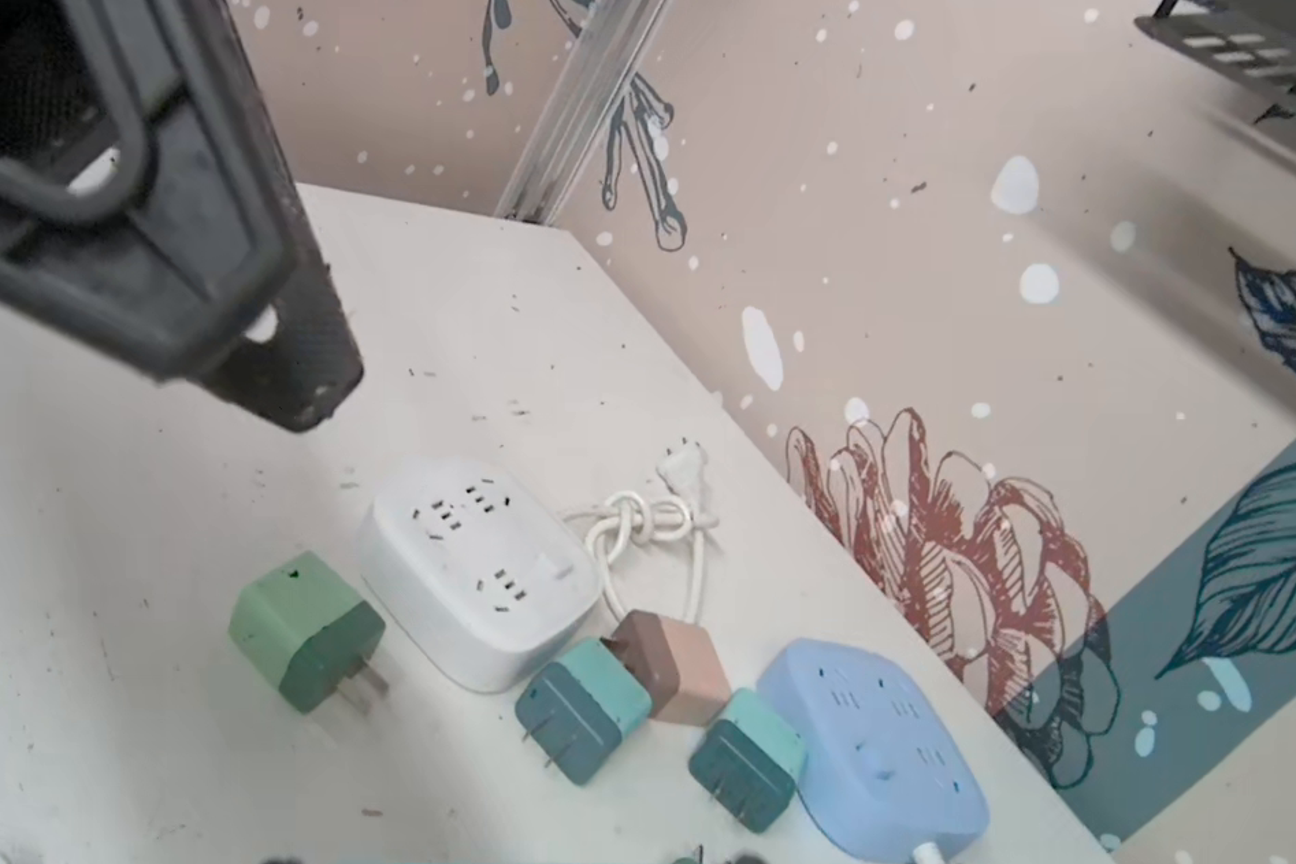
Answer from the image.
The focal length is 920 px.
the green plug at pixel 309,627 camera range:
34.1 centimetres
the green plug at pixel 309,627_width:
4.8 centimetres
